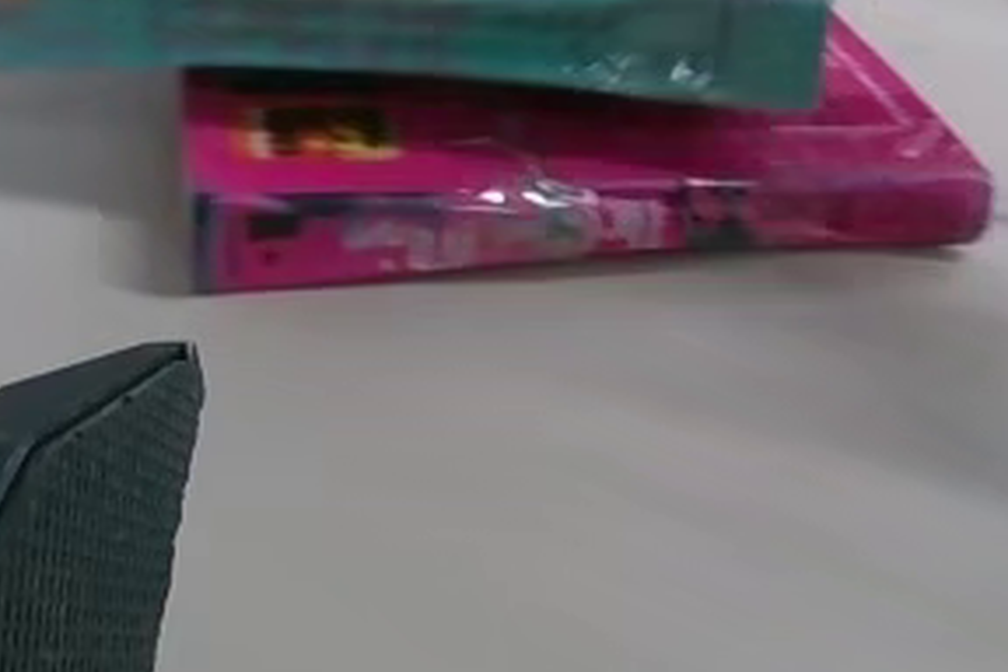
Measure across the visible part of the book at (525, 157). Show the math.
Physical span ≈ 22.3 cm
Opposite edges: (189, 179), (954, 130)
Span in pixels = sqrt((954 - 189)^2 + (179 - 130)^2) = 767 px
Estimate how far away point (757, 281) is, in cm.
38.4
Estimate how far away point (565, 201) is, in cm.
36.9
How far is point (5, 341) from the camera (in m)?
0.328
